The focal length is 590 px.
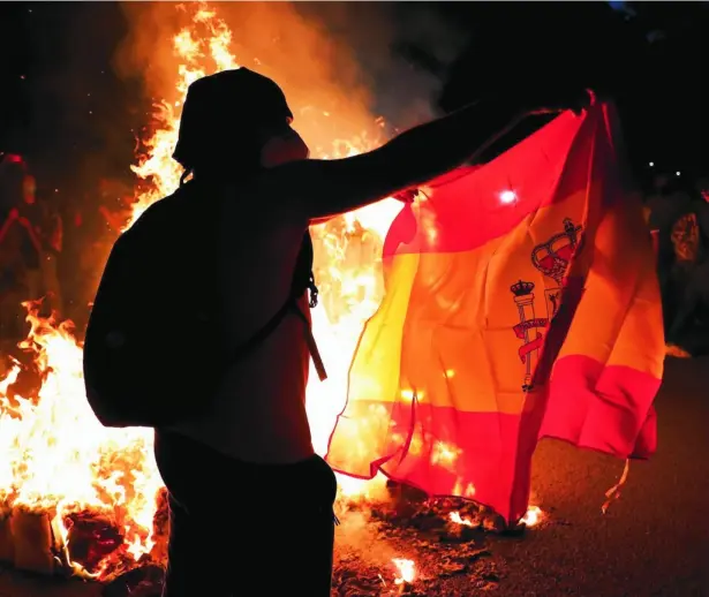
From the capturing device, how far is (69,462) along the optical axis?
4113mm

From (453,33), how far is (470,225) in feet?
27.3

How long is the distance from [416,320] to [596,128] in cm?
123

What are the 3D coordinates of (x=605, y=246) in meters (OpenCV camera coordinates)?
(1.12, -0.23, 2.61)

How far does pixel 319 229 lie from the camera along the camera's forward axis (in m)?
5.59

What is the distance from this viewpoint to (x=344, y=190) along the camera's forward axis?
1.45 meters

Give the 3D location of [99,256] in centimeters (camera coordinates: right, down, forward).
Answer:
(-296, -49, 680)

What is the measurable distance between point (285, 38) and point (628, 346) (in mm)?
4666

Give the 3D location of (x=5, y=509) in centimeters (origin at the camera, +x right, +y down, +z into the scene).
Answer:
(-224, 135, 375)

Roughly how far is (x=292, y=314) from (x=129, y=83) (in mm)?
5385

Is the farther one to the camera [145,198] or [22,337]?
[22,337]

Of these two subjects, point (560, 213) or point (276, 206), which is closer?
point (276, 206)

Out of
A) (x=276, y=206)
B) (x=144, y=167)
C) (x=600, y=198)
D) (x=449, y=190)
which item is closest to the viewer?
(x=276, y=206)

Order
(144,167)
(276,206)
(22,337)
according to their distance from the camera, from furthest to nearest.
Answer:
(22,337) → (144,167) → (276,206)

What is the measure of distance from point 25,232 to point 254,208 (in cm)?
603

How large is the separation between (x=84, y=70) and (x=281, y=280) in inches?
230

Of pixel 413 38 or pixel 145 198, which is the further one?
pixel 413 38

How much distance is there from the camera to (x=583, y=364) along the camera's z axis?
2789mm

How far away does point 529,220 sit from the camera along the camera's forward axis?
2.84m

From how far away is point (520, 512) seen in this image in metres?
2.60

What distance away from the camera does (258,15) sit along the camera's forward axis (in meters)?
5.71

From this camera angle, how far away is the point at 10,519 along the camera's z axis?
3.73 metres

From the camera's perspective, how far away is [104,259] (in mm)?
6598
